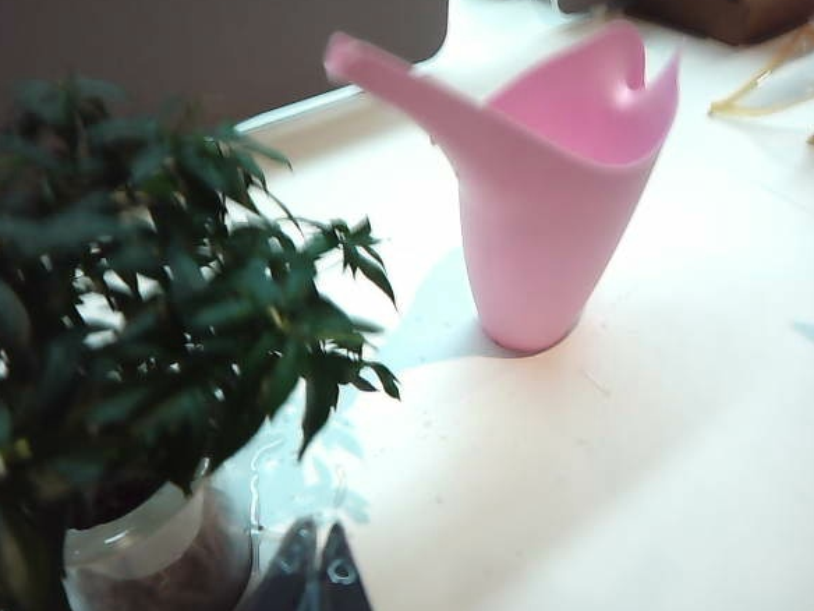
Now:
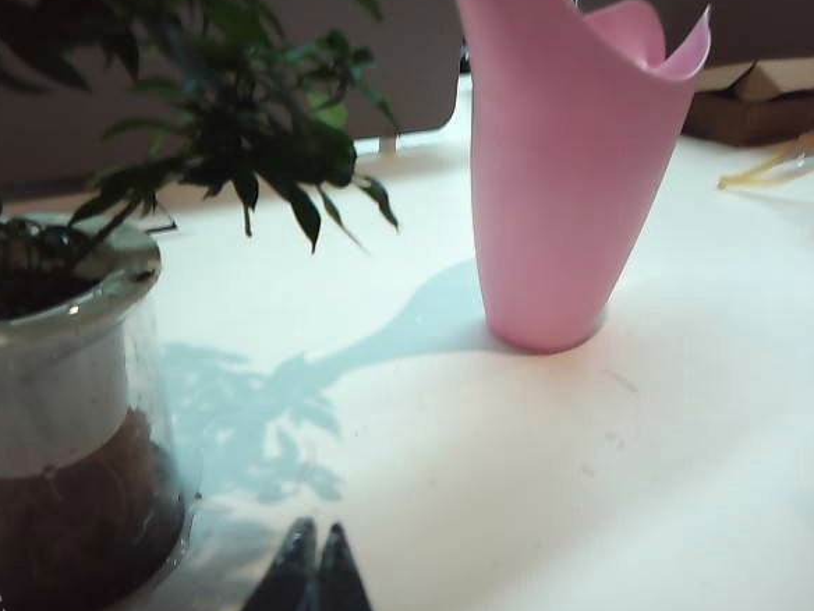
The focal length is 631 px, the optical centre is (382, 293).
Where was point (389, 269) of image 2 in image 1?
[392, 261]
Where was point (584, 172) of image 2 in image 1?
[559, 242]
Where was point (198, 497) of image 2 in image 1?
[260, 529]
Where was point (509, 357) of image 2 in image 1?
[500, 362]
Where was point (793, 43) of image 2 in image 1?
out of view
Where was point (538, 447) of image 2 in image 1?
[523, 458]
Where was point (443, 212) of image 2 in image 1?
[440, 177]
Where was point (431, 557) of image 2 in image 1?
[440, 570]
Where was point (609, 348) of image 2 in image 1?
[587, 343]
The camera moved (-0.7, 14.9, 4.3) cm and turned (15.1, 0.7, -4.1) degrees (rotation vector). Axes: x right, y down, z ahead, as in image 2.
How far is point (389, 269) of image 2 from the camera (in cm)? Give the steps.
Same point in image 1: (392, 261)
Lens distortion: small
Corrected for the turn = (392, 261) rotated by (-15.1, -0.7, 4.1) degrees = (381, 430)
Shift in y = 430 - 269 = 161 px
Pixels from centre = 430 - 293 = 137 px
Depth = (focal length * move down - pixels from centre * move ahead) / shift = (631 * 14.9 - 137 * 4.3) / 161 = (9401.9 - 589.1) / 161 = 8812.8 / 161 = 54.7 cm
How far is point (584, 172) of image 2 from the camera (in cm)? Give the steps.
Same point in image 1: (559, 242)
Lens distortion: small
Corrected for the turn = (559, 242) rotated by (-15.1, -0.7, 4.1) degrees = (551, 422)
Shift in y = 422 - 172 = 250 px
Pixels from centre = 422 - 293 = 129 px
Depth = (focal length * move down - pixels from centre * move ahead) / shift = (631 * 14.9 - 129 * 4.3) / 250 = (9401.9 - 554.7) / 250 = 8847.2 / 250 = 35.4 cm
